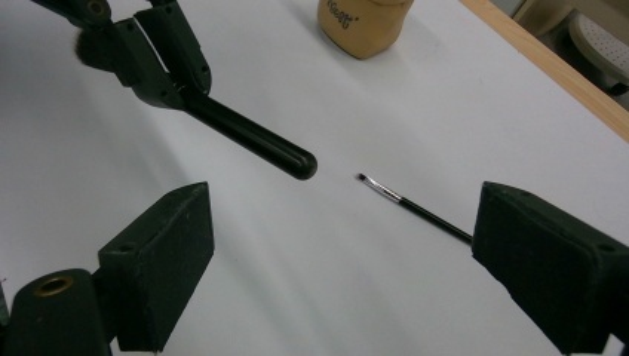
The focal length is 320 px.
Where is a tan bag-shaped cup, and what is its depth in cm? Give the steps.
Pixel: (359, 22)
Opposite edges: (324, 29), (399, 29)
Apparent span = 399 - 324 = 75 px
Actual span ≈ 7.1 cm
Distance = focal length · actual span / apparent span = 320 · 7.1 / 75 = 30.3 cm
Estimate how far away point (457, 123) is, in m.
0.295
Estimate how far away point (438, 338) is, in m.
0.197
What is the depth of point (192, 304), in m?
0.181
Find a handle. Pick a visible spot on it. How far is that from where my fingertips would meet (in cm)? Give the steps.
Where the fingertips would meet: at (339, 196), depth ≈ 11.2 cm
Handle: at (287, 156), depth ≈ 12.8 cm
Forward = object depth - fingertip depth = 12.8 - 11.2 = 1.6 cm
Right of the fingertips ≈ -1.9 cm
Down from the fingertips ≈ -1.5 cm
Total distance = √(forward² + right² + down²) = √(1.6² + (-1.9)² + (-1.5)²) = 2.9 cm
